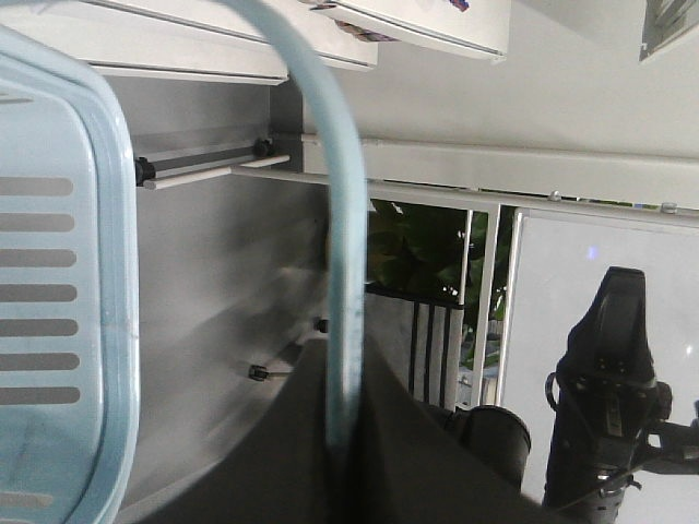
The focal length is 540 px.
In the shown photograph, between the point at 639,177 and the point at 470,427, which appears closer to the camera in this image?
the point at 470,427

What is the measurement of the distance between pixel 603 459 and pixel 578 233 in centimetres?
80.9

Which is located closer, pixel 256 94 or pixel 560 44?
pixel 560 44

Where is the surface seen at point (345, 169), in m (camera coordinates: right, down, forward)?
(0.001, -0.011, 0.085)

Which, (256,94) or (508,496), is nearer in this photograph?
(508,496)

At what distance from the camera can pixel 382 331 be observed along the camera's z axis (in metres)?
1.328

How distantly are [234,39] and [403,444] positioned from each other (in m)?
0.847

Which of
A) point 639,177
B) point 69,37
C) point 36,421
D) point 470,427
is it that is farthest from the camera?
point 639,177

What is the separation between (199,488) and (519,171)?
1411mm

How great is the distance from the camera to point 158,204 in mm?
1260

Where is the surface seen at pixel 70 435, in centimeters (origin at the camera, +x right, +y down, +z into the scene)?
(-14.1, 10.6, 28.6)

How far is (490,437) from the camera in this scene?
398mm

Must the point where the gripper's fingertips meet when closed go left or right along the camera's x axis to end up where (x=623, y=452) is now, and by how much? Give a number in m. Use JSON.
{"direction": "right", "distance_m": 0.192}

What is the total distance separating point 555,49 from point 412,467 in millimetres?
1410

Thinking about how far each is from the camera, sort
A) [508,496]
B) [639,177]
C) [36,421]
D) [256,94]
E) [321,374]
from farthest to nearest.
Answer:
1. [256,94]
2. [639,177]
3. [36,421]
4. [321,374]
5. [508,496]

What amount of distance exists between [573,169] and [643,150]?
154 millimetres

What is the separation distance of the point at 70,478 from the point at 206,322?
47.87 inches

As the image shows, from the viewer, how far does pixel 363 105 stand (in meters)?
1.517

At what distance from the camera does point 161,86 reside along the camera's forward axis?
1207mm

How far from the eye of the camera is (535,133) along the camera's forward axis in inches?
53.03

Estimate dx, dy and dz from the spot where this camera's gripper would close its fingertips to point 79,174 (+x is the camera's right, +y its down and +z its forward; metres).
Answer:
(-0.119, -0.059, 0.128)

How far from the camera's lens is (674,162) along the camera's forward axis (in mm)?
1236

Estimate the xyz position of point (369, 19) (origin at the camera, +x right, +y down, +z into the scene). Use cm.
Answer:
(3.2, -21.5, 53.2)

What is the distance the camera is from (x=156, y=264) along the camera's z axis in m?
1.280

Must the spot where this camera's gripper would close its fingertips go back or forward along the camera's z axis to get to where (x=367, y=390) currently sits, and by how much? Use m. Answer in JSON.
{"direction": "back", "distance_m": 0.029}

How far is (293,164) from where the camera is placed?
1617mm

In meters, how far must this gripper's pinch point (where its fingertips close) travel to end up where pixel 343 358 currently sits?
0.032
